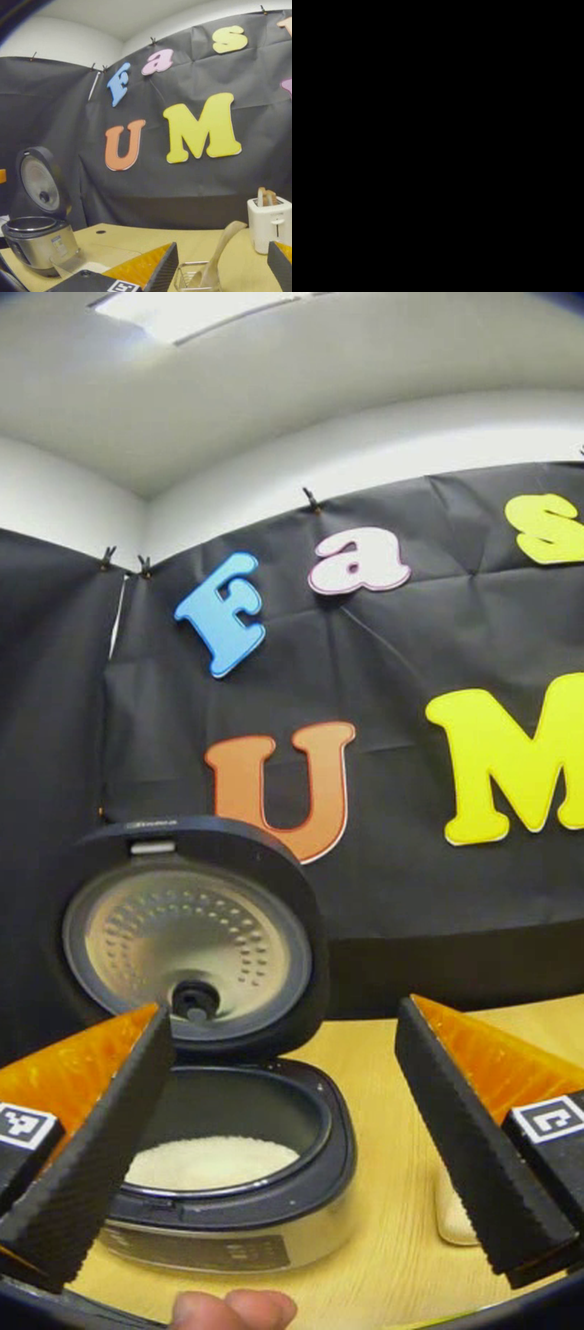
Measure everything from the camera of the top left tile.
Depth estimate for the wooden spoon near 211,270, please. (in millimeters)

roughly 212 millimeters

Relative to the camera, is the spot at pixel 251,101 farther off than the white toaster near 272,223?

yes

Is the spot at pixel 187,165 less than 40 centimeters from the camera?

no

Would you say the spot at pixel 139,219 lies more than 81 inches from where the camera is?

no

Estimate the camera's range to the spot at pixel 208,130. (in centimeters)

roughly 74.5 centimeters

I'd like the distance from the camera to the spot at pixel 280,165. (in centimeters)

roughly 52.6 centimeters

